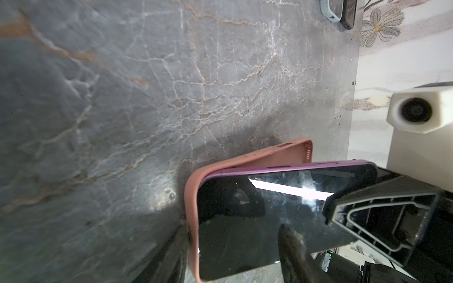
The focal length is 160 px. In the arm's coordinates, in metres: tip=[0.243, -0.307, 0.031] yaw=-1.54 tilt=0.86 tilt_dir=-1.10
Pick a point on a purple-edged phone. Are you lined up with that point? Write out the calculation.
Purple-edged phone: at (257, 220)
Spot straight below the gripper: (226, 228)
Offset right in the image ≈ 0.019 m
Offset up in the image ≈ -0.001 m
Image right, in the arm's axes = (cos(yaw), sin(yaw)) = (cos(-1.54), sin(-1.54)) = (0.031, -1.000)
Image up, in the arm's axes = (-sin(yaw), cos(yaw)) = (1.000, 0.031)
Move = offset right × image right + offset up × image up = 0.019 × (0.031, -1.000) + (-0.001) × (1.000, 0.031) = (0.000, -0.019) m
New position = tip + move = (0.243, -0.307) + (0.000, -0.019) = (0.243, -0.326) m
Distance to move = √(0.000² + (-0.019)²) = 0.019 m
Lined up (within 0.02 m)? 0.019 < 0.02, so yes
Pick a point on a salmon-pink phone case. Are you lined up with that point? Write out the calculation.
Salmon-pink phone case: at (250, 159)
Spot straight below the gripper: (226, 228)
Offset right in the image ≈ 0.030 m
Offset up in the image ≈ 0.034 m
Image right, in the arm's axes = (cos(yaw), sin(yaw)) = (cos(-1.54), sin(-1.54)) = (0.031, -1.000)
Image up, in the arm's axes = (-sin(yaw), cos(yaw)) = (1.000, 0.031)
Move = offset right × image right + offset up × image up = 0.030 × (0.031, -1.000) + 0.034 × (1.000, 0.031) = (0.035, -0.029) m
New position = tip + move = (0.243, -0.307) + (0.035, -0.029) = (0.278, -0.336) m
Distance to move = √(0.035² + (-0.029)²) = 0.045 m
Lined up (within 0.02 m)? 0.045 ≥ 0.02, so no
